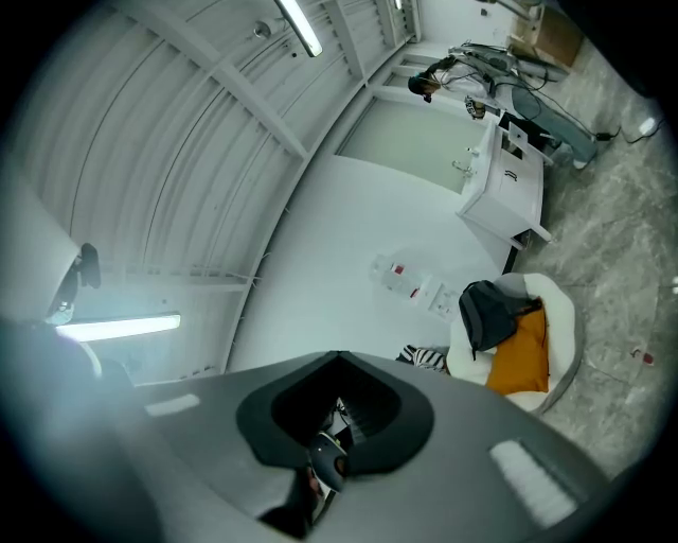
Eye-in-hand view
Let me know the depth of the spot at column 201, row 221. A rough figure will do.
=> 139 cm.
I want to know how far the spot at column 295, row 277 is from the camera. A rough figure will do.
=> 207 cm.
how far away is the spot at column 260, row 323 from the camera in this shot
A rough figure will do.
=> 228 cm.
